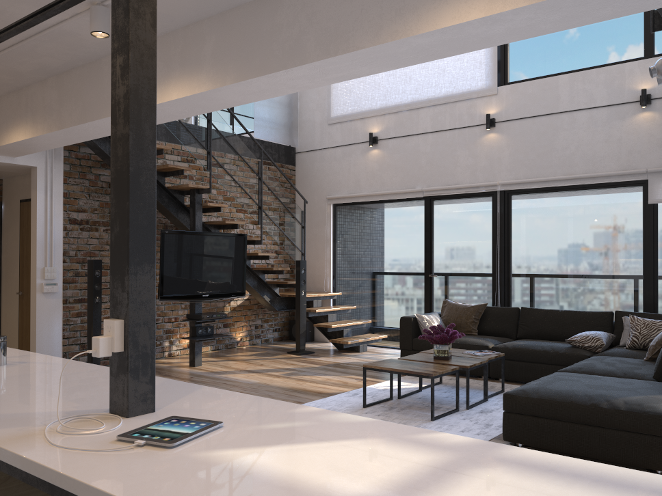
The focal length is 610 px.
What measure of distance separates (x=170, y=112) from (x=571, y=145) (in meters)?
4.56

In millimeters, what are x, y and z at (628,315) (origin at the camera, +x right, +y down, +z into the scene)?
(2922, 662, 5922)

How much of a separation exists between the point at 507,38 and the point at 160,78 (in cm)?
228

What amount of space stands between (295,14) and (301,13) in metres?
0.04

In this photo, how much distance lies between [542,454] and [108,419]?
48.2 inches

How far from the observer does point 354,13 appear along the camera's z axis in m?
3.02

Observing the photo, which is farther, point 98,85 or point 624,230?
point 624,230

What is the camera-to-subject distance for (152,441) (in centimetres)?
155

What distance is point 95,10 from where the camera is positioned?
348cm

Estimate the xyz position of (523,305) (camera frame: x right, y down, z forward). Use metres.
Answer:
(2.28, 0.68, 7.15)

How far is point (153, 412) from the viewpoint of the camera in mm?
1884

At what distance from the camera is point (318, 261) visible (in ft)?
29.7

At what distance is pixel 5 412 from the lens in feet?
6.21

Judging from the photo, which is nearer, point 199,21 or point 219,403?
point 219,403

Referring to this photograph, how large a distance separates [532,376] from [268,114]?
5251 millimetres

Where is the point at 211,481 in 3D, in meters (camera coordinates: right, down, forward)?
(-0.26, 0.50, 1.29)

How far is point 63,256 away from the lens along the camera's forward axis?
648 centimetres

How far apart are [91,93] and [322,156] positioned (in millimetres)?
4791

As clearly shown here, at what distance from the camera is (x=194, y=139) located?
6.65 metres

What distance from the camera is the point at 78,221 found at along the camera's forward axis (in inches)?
261

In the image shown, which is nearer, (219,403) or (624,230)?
(219,403)

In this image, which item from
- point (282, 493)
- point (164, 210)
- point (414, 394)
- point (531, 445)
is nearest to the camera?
point (282, 493)

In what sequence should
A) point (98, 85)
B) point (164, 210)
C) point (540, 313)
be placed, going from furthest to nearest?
point (164, 210), point (540, 313), point (98, 85)
